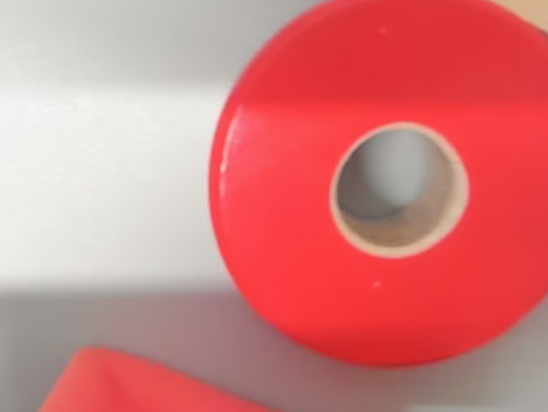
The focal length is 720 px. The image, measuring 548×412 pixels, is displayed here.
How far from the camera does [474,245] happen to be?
0.294ft

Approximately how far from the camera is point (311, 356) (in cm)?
10.7

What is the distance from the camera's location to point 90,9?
0.095m

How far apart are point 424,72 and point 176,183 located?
36mm

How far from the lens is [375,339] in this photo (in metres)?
0.092

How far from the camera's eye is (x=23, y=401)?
0.351ft

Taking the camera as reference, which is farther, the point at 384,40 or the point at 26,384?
the point at 26,384

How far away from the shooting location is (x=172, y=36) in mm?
96

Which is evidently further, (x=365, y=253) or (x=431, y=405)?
(x=431, y=405)

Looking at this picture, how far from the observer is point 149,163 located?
10.0 cm

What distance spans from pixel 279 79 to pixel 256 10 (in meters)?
0.016

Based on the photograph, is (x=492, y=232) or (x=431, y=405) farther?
(x=431, y=405)

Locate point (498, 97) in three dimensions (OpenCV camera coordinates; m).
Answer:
(0.025, -0.012, 0.085)

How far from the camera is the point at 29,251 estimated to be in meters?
0.102

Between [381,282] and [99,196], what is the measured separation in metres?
0.040

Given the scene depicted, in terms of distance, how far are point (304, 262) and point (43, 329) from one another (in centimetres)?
4.1

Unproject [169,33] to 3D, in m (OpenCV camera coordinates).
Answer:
(-0.014, -0.022, 0.096)

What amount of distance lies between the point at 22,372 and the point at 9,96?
1.56 inches

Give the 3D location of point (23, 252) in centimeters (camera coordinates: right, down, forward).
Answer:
(-3.5, 0.6, 10.2)

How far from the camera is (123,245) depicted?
0.102 metres

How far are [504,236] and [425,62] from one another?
23 millimetres
